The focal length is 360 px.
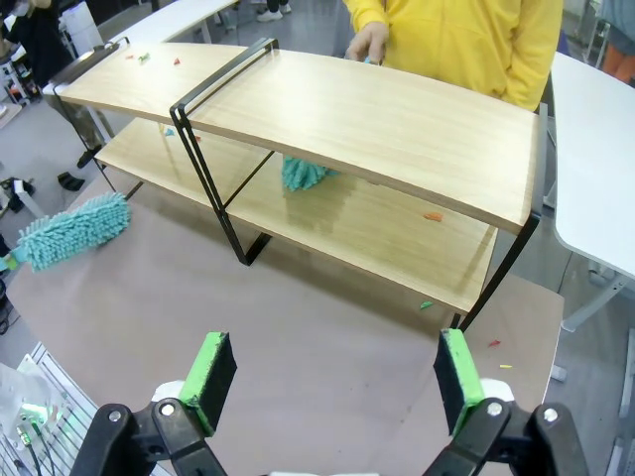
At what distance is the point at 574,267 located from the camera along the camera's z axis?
4.376 feet

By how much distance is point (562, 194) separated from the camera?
71.4 centimetres

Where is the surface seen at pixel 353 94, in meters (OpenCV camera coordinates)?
(0.064, -0.237, 0.519)

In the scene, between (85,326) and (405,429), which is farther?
(85,326)

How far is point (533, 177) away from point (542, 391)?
428mm

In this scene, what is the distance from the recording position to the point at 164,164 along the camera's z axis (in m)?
0.836

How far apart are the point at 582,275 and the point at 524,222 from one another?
54.43 inches

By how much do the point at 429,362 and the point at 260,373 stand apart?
31.8cm

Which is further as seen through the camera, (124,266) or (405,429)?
(124,266)

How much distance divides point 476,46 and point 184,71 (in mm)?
580

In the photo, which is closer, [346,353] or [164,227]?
[346,353]

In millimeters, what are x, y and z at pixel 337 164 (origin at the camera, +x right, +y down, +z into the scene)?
(32, -106, 441)

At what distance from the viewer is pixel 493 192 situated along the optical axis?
37.6 cm

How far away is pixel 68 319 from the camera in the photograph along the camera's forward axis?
774 mm

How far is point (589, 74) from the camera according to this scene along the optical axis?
3.514 feet

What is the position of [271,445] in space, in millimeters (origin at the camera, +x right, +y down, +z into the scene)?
(-70, 338, 558)

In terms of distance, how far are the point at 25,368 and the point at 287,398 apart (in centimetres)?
70.3

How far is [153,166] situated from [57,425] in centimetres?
68.2

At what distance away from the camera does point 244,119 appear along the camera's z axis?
515mm

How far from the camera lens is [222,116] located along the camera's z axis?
0.529m

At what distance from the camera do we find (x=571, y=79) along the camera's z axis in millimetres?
1048
